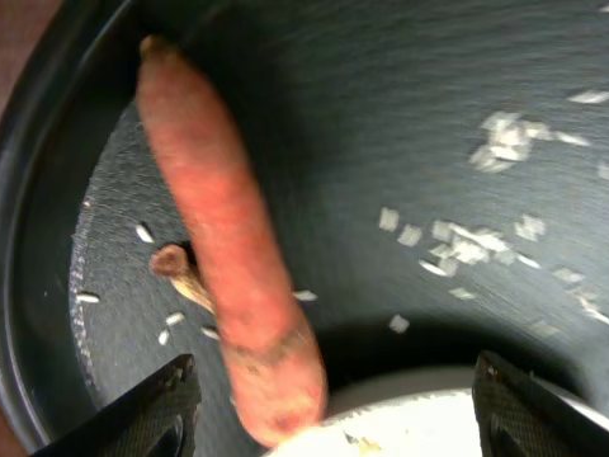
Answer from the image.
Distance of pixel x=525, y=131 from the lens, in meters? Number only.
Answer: 0.109
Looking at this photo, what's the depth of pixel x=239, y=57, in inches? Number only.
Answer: 4.0
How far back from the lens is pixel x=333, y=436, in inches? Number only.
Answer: 6.7
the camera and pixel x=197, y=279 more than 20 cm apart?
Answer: No.
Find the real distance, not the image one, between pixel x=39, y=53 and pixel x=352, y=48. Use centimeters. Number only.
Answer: 6.8
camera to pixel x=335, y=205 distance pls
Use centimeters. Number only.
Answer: 12.2
